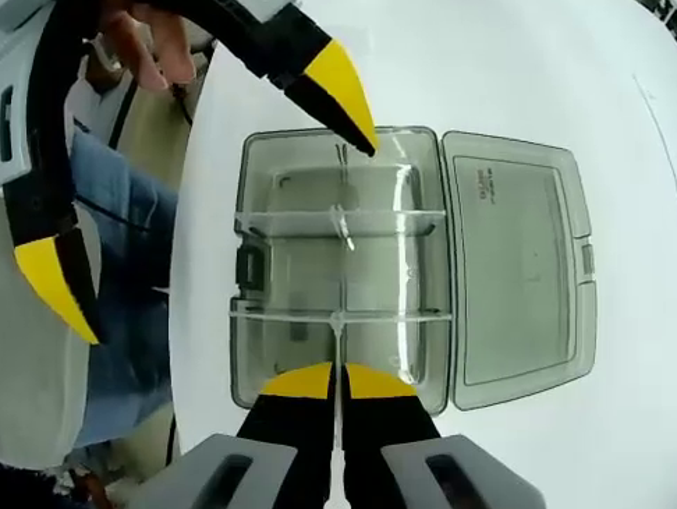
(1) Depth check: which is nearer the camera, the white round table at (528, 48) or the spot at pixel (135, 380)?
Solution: The white round table at (528, 48)
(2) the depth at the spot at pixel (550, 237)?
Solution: 176 mm
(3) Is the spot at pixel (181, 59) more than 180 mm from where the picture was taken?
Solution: No
